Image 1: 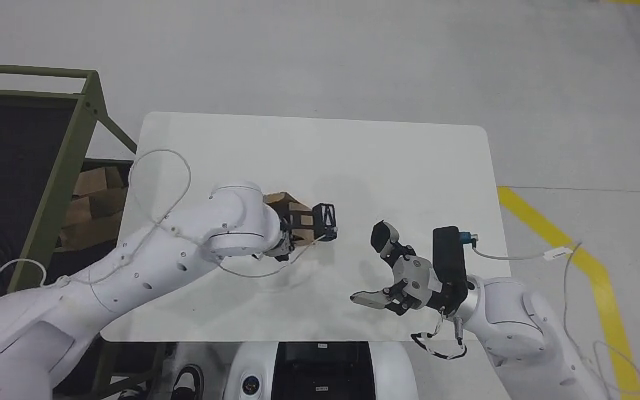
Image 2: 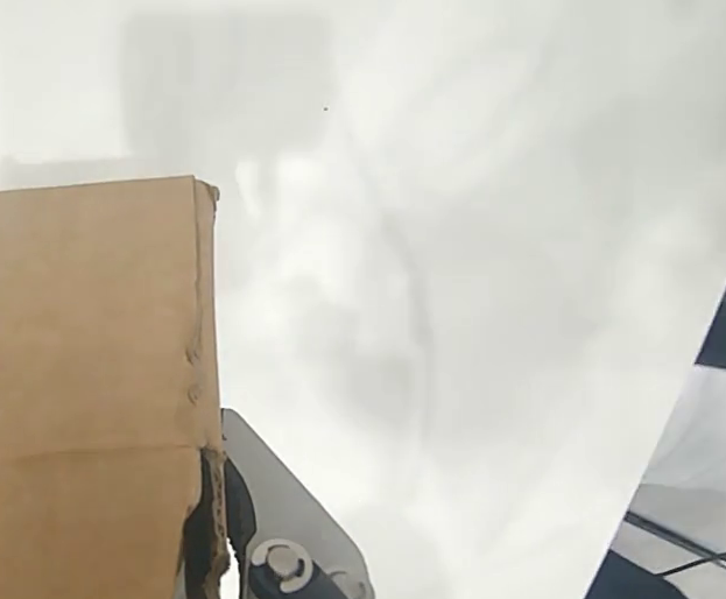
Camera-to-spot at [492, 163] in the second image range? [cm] Approximately 22.9 centimeters.
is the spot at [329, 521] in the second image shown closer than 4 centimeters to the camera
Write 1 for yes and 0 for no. 0
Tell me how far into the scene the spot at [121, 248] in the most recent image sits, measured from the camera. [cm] Close to 9.5 centimeters.
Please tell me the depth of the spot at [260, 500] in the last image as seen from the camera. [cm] It's 9.5 centimeters away.
